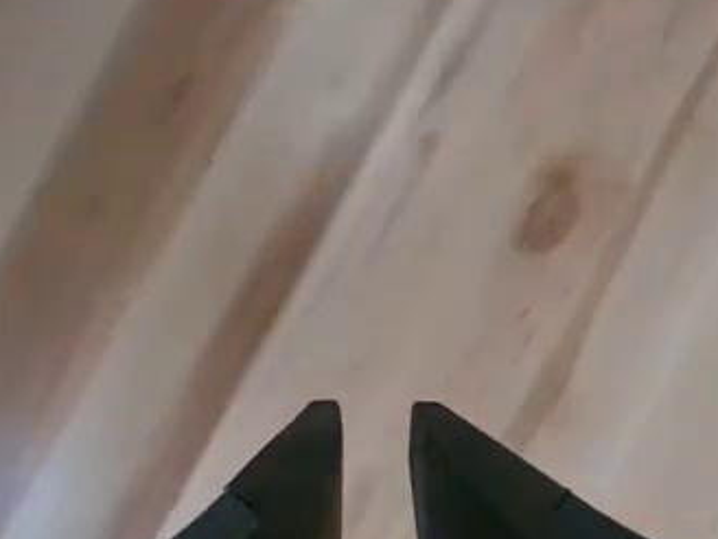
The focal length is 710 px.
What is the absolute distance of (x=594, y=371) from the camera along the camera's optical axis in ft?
0.824

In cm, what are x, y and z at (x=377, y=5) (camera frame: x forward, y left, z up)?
(23.9, -0.6, 8.6)

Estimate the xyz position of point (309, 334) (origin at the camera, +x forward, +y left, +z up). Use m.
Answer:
(0.233, 0.016, -0.022)

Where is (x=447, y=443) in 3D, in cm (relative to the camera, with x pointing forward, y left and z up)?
(8.7, -1.1, -2.2)

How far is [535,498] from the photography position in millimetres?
73

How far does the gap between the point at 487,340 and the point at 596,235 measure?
0.053 meters

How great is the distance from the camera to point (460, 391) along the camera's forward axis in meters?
0.242

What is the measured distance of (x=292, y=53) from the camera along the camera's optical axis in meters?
0.234

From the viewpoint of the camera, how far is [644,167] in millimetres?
256

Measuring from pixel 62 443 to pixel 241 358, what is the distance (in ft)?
0.207

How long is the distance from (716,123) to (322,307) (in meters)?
0.155

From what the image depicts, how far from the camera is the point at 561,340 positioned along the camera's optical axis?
0.249m

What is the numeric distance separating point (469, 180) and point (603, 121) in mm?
52

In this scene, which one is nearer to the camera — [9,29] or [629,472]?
[9,29]

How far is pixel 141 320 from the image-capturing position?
223 mm

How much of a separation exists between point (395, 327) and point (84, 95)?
4.89 inches

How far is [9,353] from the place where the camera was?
21.5 centimetres

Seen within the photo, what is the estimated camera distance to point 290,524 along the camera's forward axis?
0.065 metres

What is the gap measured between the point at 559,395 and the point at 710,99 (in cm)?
11.8

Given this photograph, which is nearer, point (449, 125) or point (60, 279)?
point (60, 279)
